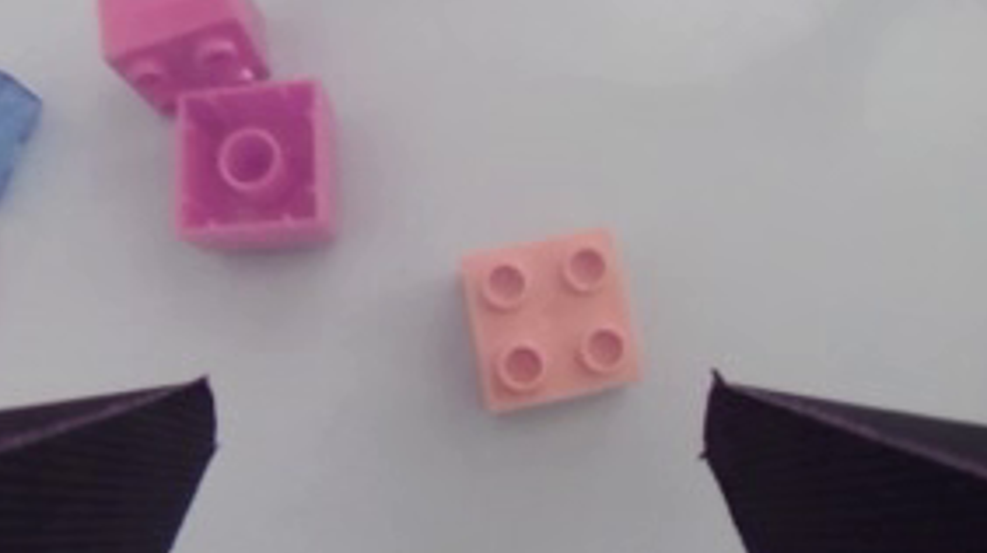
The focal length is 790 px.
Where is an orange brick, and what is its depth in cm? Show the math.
Pixel: (551, 320)
Endpoints: (535, 243), (564, 402)
Span in the image = sqrt((564 - 535)^2 + (402 - 243)^2) = 162 px
Real span ≈ 3.2 cm
Distance = focal length * real span / span in the image = 790 * 3.2 / 162 = 15.6 cm
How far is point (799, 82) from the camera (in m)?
0.184
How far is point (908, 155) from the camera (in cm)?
17.8
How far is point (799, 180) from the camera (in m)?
0.178
